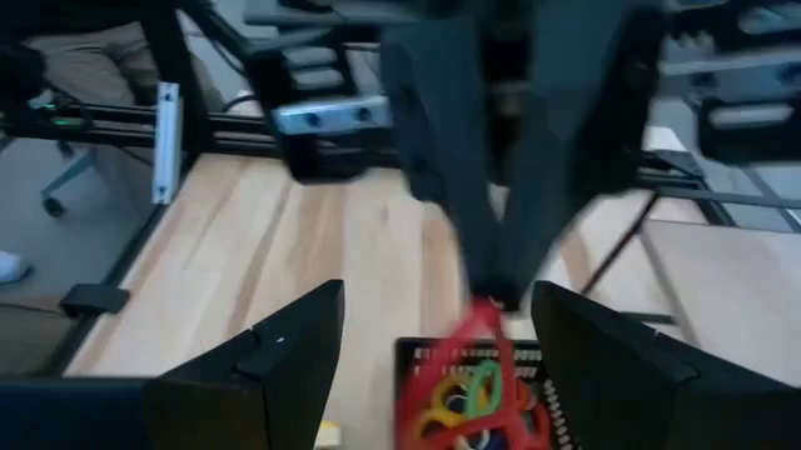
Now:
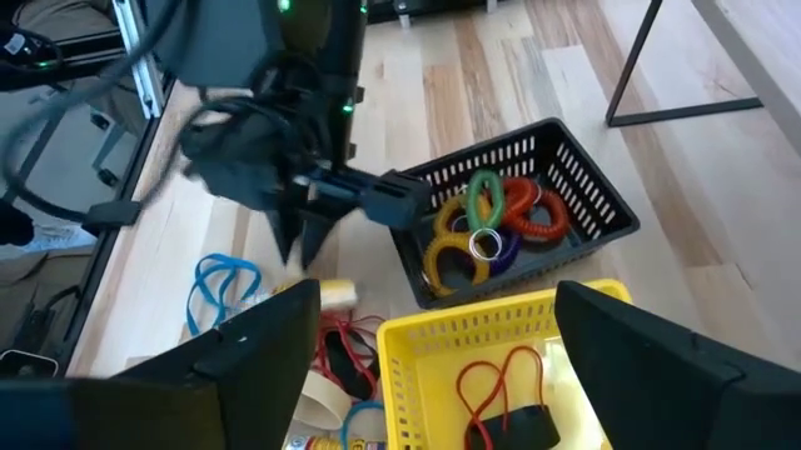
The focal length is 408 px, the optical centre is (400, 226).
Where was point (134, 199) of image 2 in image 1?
[124, 286]
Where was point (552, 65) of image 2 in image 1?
hidden
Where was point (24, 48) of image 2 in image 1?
[48, 104]
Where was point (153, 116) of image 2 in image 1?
[162, 202]
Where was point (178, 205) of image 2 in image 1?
[169, 302]
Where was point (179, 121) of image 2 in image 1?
[188, 214]
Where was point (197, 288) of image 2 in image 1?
hidden
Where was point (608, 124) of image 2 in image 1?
hidden
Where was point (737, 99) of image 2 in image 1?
[671, 315]
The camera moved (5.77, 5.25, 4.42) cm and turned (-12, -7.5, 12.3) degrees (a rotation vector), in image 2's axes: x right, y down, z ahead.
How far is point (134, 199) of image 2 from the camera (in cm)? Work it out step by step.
Same point in image 1: (124, 286)
Lens distortion: small
With the camera's turn undone = (124, 286) rotated by (12, 7.5, -12.3) degrees = (209, 246)
Parallax in x = 209 − 134 = 75 px
Pixels from centre = 209 − 400 = -191 px
Depth = (focal length × move right − pixels from centre × move ahead) / parallax = (408 × 5.77 − (-191) × 4.42) / 75 = (2354.16 − (-844.22)) / 75 = 3198.38 / 75 = 42.6 cm
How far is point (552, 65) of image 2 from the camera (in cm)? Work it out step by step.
Same point in image 1: hidden, so can't triangulate
Depth by eye ≈ 43.0 cm
